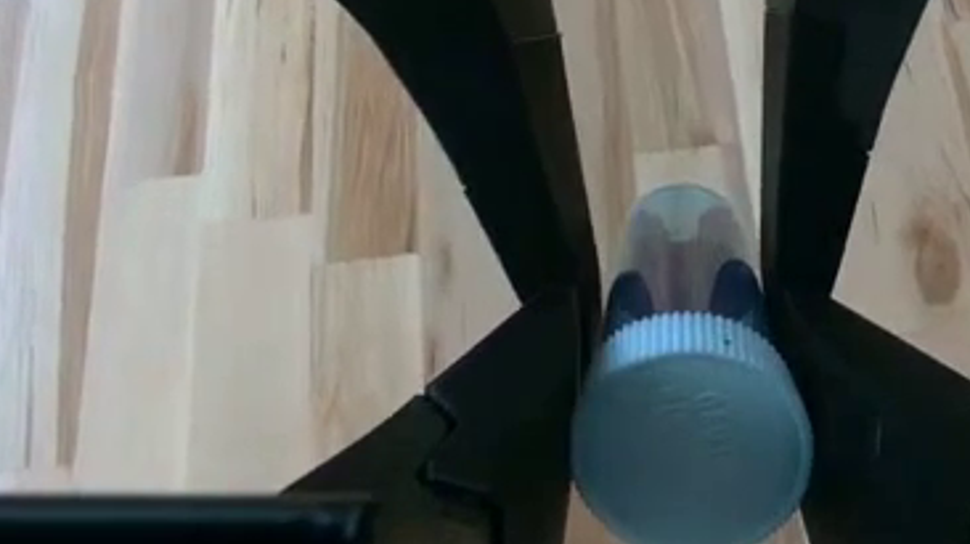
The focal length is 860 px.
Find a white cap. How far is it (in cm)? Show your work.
Pixel: (690, 452)
Edges: (573, 436), (809, 436)
Size in pixels = 809 - 573 = 236 px
True size ≈ 2.4 cm
Distance = focal length × true size / size in pixels = 860 × 2.4 / 236 = 8.7 cm
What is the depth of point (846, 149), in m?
0.106
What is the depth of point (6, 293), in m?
0.347
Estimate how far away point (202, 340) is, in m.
0.336
